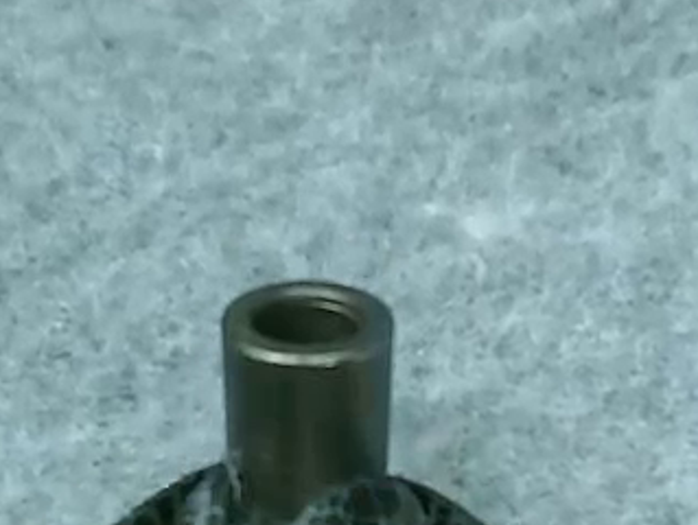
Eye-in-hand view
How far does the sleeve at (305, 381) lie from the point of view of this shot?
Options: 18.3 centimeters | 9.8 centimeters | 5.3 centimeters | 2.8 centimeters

9.8 centimeters

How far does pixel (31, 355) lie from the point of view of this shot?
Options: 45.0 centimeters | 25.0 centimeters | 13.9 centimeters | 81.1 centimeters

13.9 centimeters

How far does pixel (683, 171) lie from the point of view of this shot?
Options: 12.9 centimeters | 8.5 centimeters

12.9 centimeters

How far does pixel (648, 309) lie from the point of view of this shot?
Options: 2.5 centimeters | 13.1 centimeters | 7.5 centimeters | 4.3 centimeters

13.1 centimeters

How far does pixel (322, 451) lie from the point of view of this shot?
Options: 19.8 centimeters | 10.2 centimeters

10.2 centimeters

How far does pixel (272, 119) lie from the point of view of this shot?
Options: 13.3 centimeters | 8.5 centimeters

13.3 centimeters

